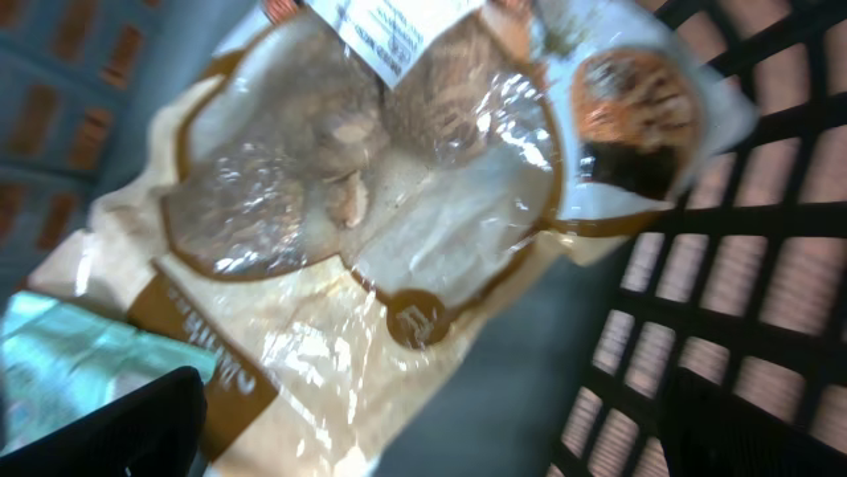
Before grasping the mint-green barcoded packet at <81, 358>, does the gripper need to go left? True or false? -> True.
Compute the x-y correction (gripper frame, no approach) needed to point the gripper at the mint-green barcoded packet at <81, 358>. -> Go 12.8 cm left and 3.8 cm down.
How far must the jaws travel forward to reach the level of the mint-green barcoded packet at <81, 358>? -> About 5.3 cm along the axis.
